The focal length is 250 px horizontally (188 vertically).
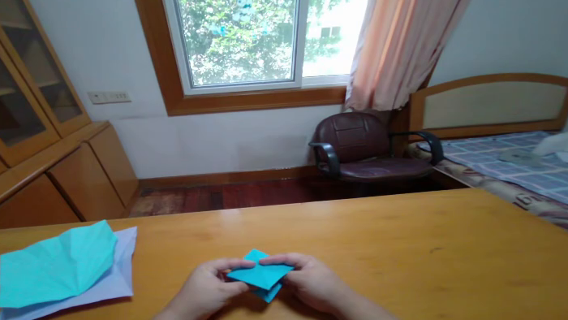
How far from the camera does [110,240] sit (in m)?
0.45

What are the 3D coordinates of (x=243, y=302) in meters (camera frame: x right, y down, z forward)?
(-0.060, 0.288, 0.351)

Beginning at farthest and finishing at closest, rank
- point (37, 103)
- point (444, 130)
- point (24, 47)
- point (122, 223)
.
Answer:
1. point (444, 130)
2. point (24, 47)
3. point (37, 103)
4. point (122, 223)

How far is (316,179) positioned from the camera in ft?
6.79

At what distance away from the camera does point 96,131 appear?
1.29m

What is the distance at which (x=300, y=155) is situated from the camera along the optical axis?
197.7 cm

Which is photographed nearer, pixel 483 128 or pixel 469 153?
pixel 469 153

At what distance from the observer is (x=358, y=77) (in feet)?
5.78

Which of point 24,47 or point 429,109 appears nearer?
point 24,47

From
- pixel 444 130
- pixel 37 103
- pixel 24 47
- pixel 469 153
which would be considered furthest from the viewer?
pixel 444 130

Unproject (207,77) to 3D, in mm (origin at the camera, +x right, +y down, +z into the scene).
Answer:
(-1525, -2125, 5034)

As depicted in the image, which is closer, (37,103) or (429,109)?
(37,103)

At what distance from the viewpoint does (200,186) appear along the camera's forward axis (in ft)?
6.22

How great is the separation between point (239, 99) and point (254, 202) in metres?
0.93

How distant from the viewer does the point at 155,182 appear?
1.82 m

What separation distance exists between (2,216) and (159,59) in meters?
1.28

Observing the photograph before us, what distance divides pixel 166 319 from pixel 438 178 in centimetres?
177.5

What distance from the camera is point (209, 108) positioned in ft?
5.43

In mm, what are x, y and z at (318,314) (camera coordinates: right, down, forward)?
(50, 297, 351)

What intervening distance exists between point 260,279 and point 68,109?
74.13 inches

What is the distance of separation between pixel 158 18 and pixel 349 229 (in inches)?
62.65

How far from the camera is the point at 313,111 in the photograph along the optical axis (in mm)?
1918

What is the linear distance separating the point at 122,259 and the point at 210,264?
0.701 ft
